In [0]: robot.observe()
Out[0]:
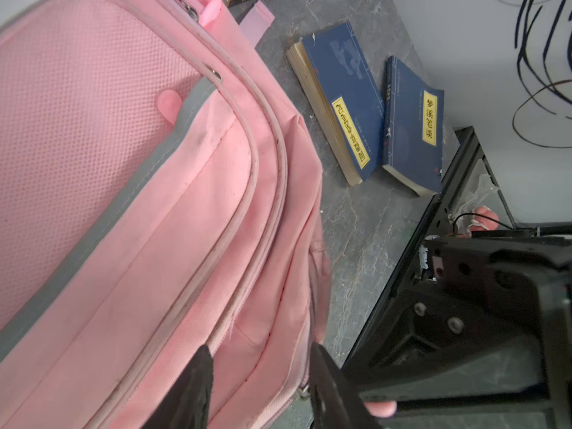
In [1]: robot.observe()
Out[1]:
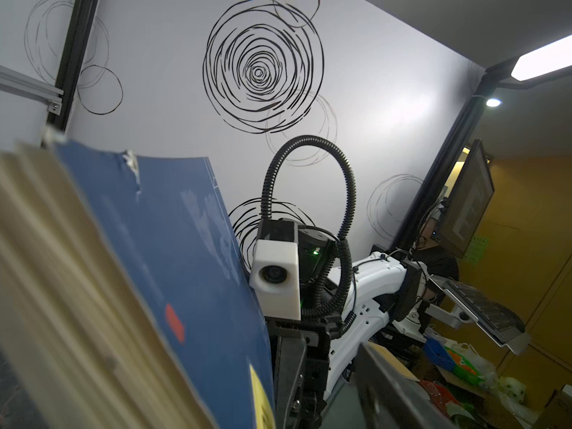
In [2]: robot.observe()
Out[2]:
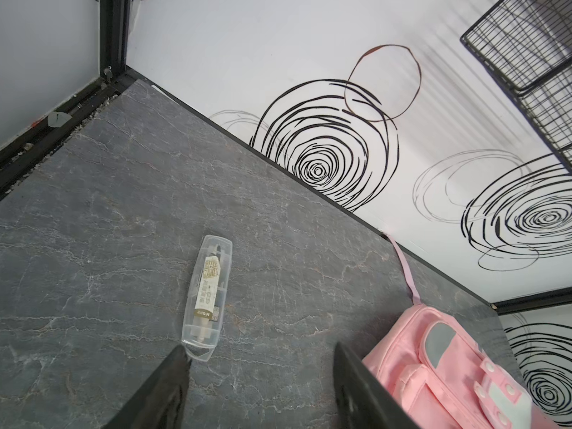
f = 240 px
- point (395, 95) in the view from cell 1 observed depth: 68.8 cm.
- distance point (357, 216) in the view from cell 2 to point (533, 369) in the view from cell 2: 65.4 cm.
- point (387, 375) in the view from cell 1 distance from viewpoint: 7.6 cm.
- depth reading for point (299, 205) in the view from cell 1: 71.3 cm.
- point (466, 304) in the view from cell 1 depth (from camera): 54.8 cm.
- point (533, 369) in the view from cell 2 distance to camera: 73.2 cm.
